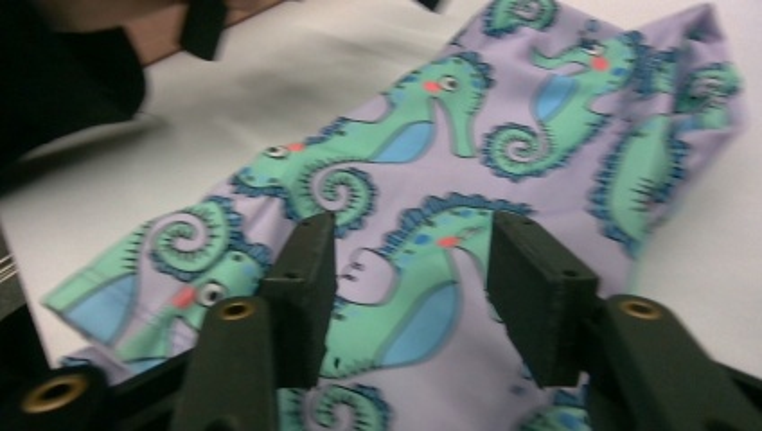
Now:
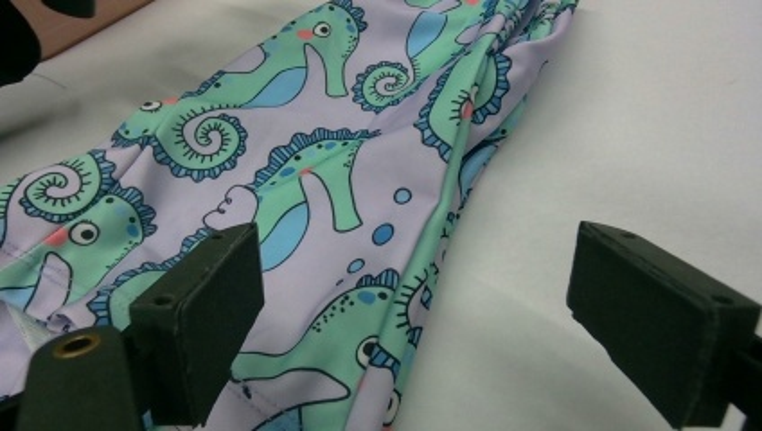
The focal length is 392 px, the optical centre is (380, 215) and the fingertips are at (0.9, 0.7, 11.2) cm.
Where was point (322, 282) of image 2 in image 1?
[490, 388]
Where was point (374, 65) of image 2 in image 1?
[501, 126]
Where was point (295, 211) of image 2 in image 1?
[444, 292]
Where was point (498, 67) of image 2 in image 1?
[671, 153]
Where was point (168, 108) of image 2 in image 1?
[294, 156]
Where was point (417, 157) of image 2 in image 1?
[597, 249]
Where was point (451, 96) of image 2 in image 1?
[630, 183]
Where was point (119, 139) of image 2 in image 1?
[241, 185]
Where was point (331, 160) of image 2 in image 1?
[476, 233]
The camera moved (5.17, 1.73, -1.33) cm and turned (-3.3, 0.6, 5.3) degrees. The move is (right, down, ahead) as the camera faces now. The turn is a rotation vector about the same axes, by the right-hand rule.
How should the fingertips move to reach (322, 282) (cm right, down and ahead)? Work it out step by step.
Match in image 1: (490, 388)
Lens distortion: small
Corrected for the turn = (490, 388) rotated by (3.3, -0.6, -5.3) degrees = (497, 351)
Parallax in x = 497 - 322 = 175 px
Pixels from centre = 497 - 380 = 117 px
Depth = (focal length × move right - pixels from centre × move ahead) / parallax = (392 × 5.17 - 117 × (-1.33)) / 175 = (2026.64 - (-155.61)) / 175 = 2182.25 / 175 = 12.5 cm
Right of the camera = (x - centre x) × depth / focal length = (322 - 380) × 12.5 / 392 = -1.8 cm
Down from the camera = (y - centre y) × depth / focal length = (282 - 215) × 12.5 / 392 = 2.1 cm
Offset = (right, down, depth) - fingertips = (-1.8, 2.1, 12.5) - (0.9, 0.7, 11.2) = (-2.7, 1.4, 1.3) cm
If I closed now, would that point be between the fingertips? no
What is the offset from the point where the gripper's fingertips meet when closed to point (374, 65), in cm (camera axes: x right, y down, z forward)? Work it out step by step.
Match in image 1: (501, 126)
Lens distortion: small
Corrected for the turn = (501, 126) rotated by (3.3, -0.6, -5.3) degrees = (488, 91)
Parallax in x = 488 - 374 = 114 px
Pixels from centre = 488 - 380 = 108 px
Depth = (focal length × move right - pixels from centre × move ahead) / parallax = (392 × 5.17 - 108 × (-1.33)) / 114 = (2026.64 - (-143.64)) / 114 = 2170.28 / 114 = 19.0 cm
Right of the camera = (x - centre x) × depth / focal length = (374 - 380) × 19.0 / 392 = -0.3 cm
Down from the camera = (y - centre y) × depth / focal length = (65 - 215) × 19.0 / 392 = -7.3 cm
Offset = (right, down, depth) - fingertips = (-0.3, -7.3, 19.0) - (0.9, 0.7, 11.2) = (-1.2, -8.0, 7.8) cm
If I closed now, would that point be between the fingertips? no
